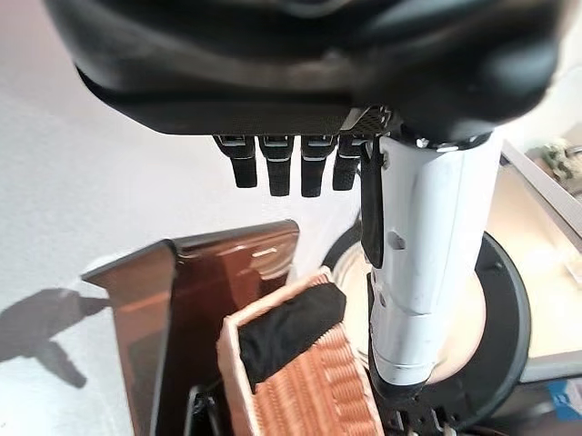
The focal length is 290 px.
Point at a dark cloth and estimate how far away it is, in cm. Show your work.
Location: (284, 331)
Endpoints: (272, 309), (304, 351)
Span in the image = sqrt((304 - 272)**2 + (351 - 309)**2) = 53 px
Actual span ~ 6.9 cm
Distance = focal length * actual span / span in the image = 290 * 6.9 / 53 = 37.8 cm
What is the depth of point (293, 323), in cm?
36.9
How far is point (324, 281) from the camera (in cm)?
47.4
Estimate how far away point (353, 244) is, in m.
0.572
